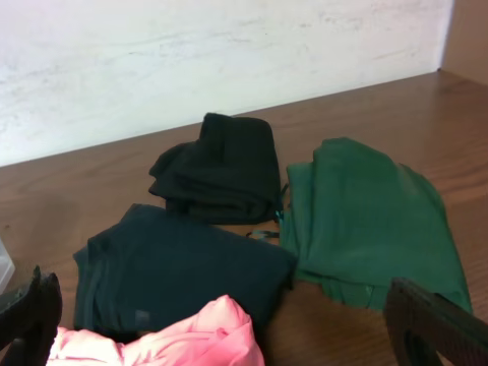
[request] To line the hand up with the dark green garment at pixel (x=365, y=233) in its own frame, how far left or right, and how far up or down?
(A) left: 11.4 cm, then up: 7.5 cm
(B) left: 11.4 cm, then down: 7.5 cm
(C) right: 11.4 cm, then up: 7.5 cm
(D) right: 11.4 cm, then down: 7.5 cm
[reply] D
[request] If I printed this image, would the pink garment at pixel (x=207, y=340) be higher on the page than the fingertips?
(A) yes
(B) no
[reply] B
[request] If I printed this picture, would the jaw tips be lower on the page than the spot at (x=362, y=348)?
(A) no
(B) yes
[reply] A
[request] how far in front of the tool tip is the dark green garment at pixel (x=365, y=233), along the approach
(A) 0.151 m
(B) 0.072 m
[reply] A
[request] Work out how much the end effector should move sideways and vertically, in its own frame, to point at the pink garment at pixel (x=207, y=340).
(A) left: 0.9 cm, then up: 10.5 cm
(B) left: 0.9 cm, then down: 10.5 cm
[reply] B
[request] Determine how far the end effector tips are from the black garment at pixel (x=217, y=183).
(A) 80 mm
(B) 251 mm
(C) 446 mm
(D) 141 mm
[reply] B
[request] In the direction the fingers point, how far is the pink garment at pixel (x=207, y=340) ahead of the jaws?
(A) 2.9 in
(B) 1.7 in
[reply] A
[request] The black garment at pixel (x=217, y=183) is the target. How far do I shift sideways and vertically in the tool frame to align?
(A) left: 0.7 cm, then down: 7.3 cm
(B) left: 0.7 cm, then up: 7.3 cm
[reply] A
